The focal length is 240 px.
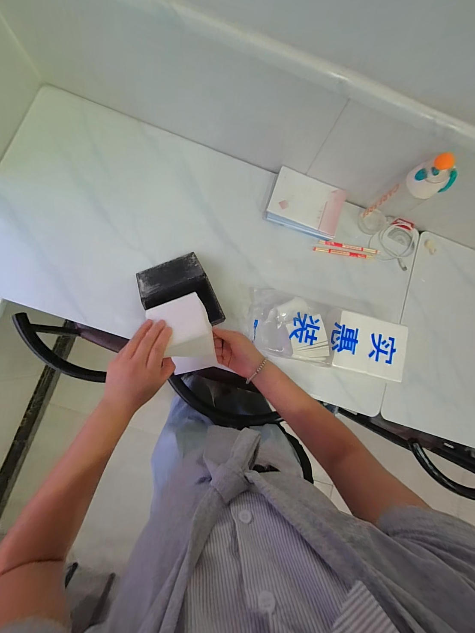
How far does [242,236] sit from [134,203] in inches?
12.16

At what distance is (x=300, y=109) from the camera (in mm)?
601

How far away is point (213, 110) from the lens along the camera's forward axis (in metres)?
0.655

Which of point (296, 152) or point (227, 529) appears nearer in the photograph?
point (227, 529)

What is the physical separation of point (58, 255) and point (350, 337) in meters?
0.773

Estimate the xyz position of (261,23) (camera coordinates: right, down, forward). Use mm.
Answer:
(55, -677, 561)

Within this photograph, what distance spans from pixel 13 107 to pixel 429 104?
961mm

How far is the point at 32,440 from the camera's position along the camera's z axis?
3.755 ft

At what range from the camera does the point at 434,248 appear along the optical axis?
74.2cm

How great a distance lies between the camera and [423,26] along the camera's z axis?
1.450ft

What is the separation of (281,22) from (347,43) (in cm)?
16.4

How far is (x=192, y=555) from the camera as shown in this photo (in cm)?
19.7

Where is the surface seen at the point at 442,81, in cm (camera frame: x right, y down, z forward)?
(37.2, -42.7, 44.0)

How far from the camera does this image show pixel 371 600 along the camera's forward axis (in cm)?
15.4

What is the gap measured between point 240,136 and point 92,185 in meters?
0.429

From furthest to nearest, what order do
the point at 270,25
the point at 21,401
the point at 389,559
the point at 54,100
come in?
1. the point at 21,401
2. the point at 54,100
3. the point at 270,25
4. the point at 389,559

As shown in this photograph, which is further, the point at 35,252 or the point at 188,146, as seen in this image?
the point at 188,146

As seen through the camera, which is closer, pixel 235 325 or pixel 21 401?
pixel 235 325

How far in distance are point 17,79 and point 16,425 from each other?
1.239 metres

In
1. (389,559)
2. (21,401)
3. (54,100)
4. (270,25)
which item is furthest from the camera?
(21,401)

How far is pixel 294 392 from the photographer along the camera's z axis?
1.399 feet

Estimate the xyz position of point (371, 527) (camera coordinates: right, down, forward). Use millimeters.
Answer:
(126, 198, 227)

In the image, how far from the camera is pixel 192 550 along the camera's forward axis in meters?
0.200
